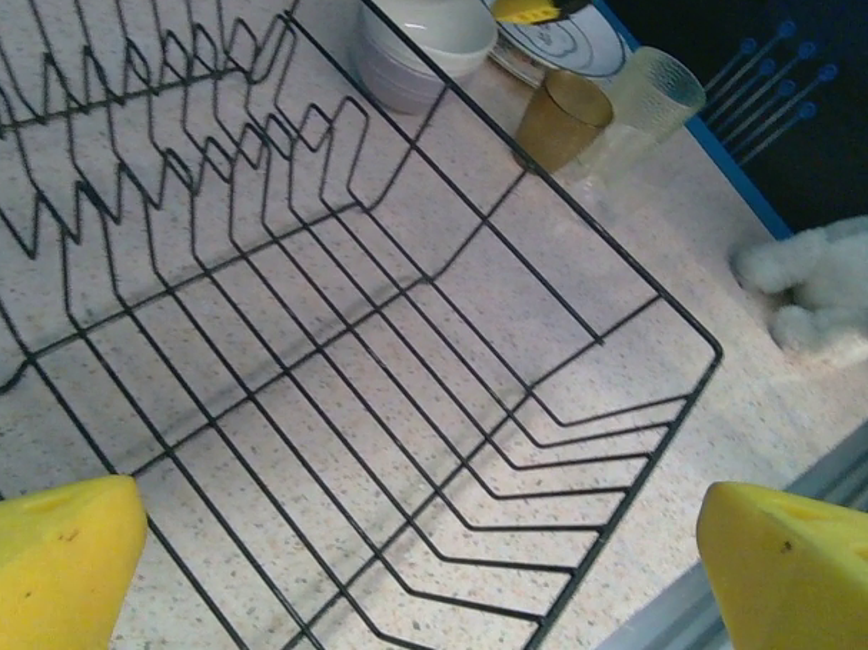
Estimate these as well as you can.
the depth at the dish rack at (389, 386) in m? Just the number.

0.370

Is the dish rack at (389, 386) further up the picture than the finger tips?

yes

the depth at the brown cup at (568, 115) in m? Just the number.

0.471

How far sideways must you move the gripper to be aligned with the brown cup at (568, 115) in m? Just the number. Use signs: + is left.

-0.125

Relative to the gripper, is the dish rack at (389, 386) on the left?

yes

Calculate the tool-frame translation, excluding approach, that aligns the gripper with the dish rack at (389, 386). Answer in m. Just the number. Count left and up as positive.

(0.019, -0.143)

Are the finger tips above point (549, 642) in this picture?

yes

